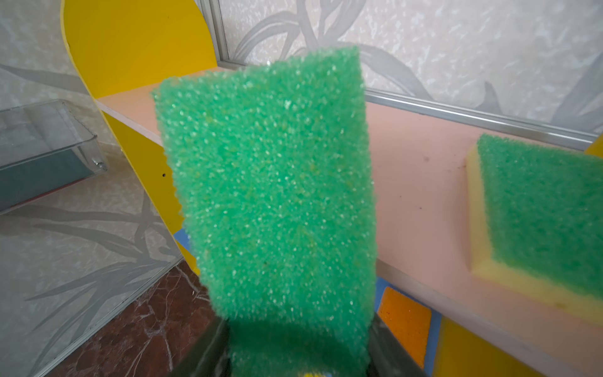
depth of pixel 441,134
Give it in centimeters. approx. 20.6 cm
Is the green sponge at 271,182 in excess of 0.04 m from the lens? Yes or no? yes
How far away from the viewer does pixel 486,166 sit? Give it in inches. approx. 5.4 in
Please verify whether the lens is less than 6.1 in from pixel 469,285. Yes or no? yes
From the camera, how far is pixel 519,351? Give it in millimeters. approx. 86 mm
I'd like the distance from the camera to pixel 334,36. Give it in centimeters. approx. 35.1 cm
